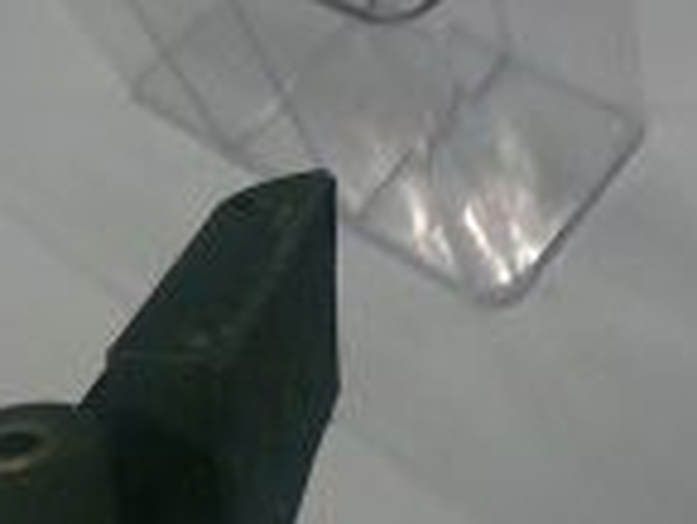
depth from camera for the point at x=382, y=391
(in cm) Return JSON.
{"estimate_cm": 21.7}
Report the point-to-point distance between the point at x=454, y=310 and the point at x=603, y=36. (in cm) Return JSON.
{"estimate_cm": 6.6}
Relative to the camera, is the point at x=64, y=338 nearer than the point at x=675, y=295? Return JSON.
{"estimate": false}
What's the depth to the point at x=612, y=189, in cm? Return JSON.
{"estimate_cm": 22.5}
